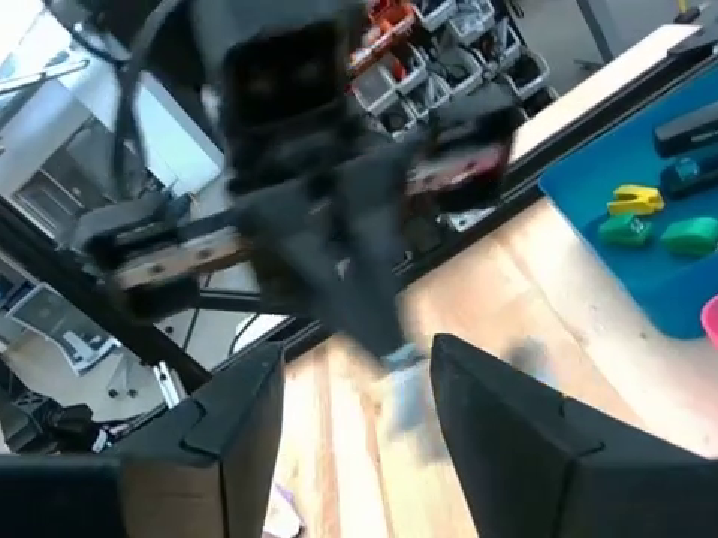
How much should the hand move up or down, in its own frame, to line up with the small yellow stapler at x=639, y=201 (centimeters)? 3.0 centimeters down
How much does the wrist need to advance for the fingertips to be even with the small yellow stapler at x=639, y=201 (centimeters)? 30.4 centimeters
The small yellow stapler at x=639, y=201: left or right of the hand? Right
